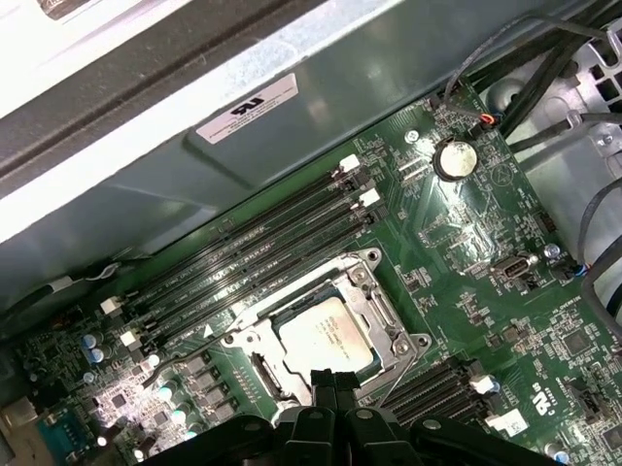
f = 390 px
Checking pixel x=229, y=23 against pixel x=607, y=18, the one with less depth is pixel x=229, y=23.
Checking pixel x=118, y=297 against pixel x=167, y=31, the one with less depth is pixel x=167, y=31.
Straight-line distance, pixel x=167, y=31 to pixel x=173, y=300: 17.6 cm.
